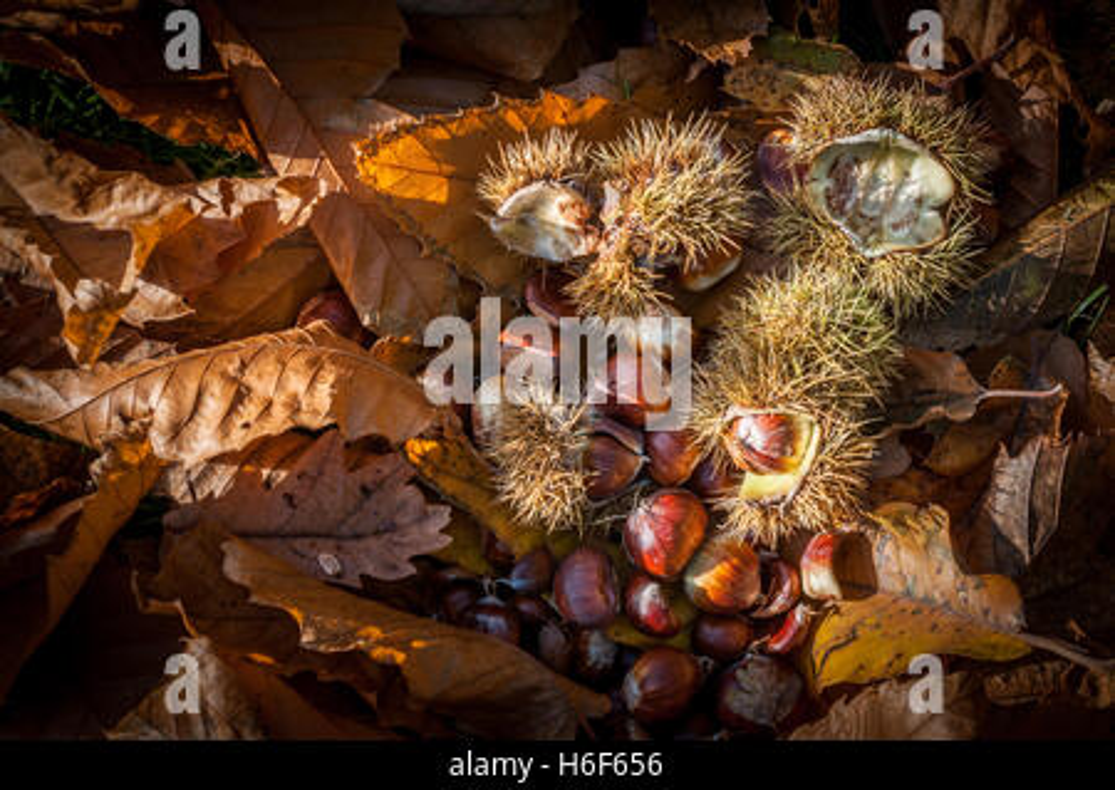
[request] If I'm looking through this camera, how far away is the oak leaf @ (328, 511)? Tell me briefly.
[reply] 0.416 m, roughly.
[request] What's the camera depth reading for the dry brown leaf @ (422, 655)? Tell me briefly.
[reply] Around 0.378 m.
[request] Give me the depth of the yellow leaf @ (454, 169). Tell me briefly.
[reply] That's 0.421 m.
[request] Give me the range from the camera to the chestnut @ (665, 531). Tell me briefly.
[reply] 0.411 m.
